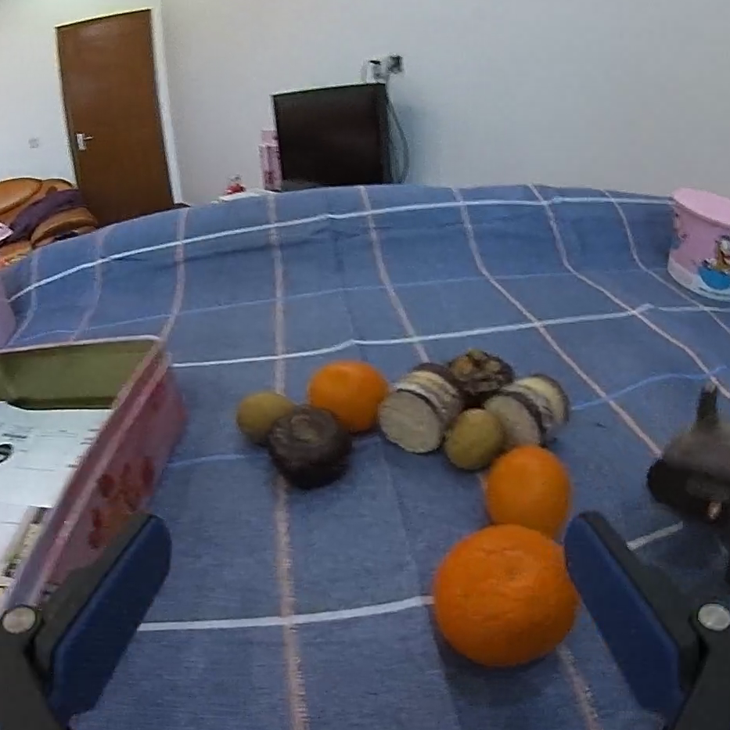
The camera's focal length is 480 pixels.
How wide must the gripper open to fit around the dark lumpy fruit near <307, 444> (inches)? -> 1.3 in.
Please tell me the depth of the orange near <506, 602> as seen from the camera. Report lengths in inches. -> 4.7 in.
